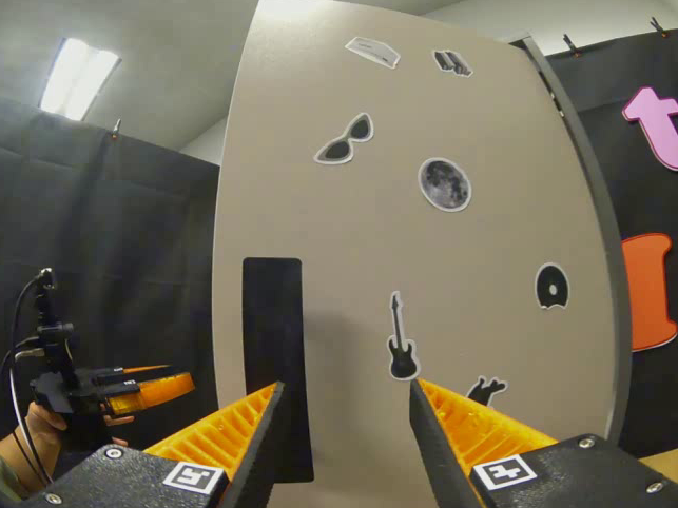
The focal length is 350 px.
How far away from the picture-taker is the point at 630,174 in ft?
2.07

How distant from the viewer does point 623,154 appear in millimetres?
641

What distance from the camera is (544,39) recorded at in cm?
126.5

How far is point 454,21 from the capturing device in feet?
5.42

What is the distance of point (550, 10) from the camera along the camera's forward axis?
1209 mm

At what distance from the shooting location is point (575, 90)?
0.74 meters

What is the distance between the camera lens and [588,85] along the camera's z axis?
0.70 m

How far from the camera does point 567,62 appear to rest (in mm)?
748

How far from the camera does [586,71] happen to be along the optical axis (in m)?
0.70
